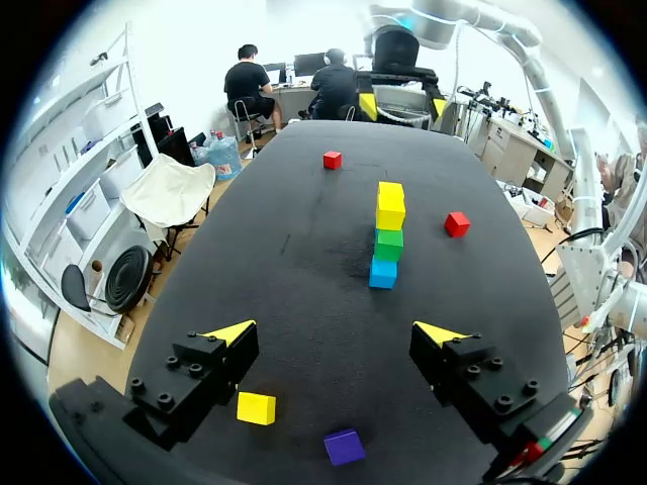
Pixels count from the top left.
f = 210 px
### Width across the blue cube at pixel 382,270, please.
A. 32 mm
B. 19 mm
A.

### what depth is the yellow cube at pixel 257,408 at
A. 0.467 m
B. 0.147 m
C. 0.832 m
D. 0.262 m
B.

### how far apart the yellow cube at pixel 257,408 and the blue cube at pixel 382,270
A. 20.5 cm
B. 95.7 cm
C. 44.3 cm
A.

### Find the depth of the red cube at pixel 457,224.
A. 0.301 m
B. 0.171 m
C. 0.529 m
A.

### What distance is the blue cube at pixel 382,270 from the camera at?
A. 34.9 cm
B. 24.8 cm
B.

